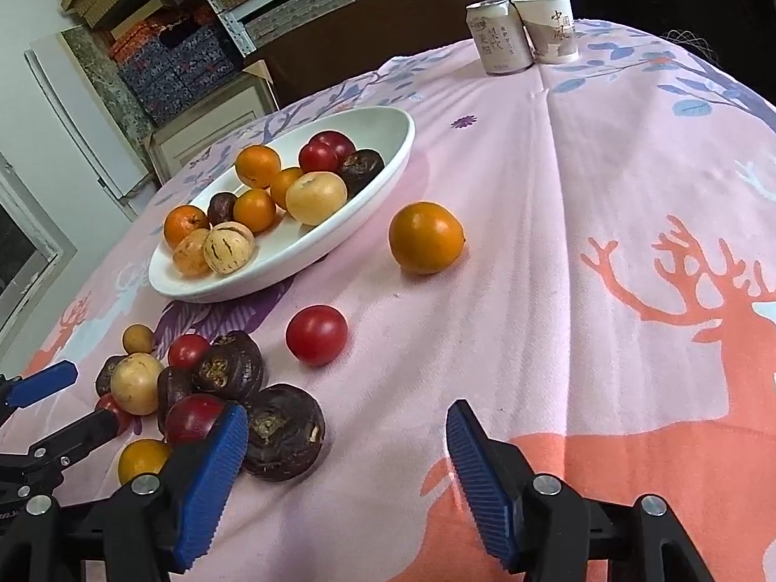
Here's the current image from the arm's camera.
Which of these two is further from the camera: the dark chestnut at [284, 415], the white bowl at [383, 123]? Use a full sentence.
Between the dark chestnut at [284, 415] and the white bowl at [383, 123], the greater distance from the camera belongs to the white bowl.
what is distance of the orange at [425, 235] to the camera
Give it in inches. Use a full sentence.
Seen from the camera, the orange at [425, 235] lies at a depth of 7.3in.
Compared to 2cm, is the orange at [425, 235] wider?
Yes
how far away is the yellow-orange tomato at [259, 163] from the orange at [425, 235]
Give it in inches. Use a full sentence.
The distance from the orange at [425, 235] to the yellow-orange tomato at [259, 163] is 9.4in.
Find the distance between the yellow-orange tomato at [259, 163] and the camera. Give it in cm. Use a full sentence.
The distance between the lens and the yellow-orange tomato at [259, 163] is 35.8cm.
